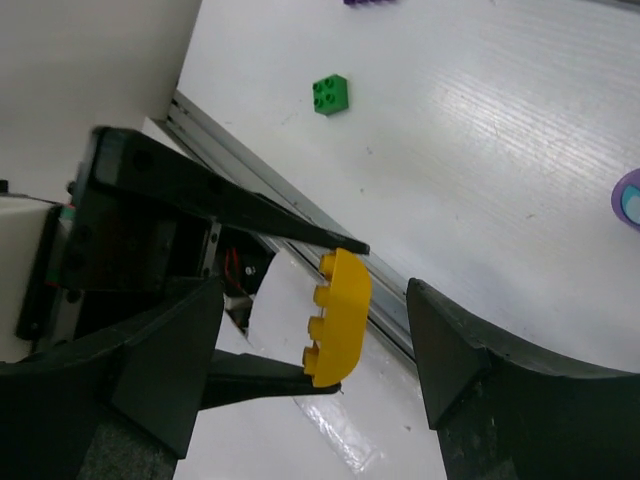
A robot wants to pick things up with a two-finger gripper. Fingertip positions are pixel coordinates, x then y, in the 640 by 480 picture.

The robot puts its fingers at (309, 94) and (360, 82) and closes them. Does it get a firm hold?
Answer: Yes

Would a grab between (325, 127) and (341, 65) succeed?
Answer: Yes

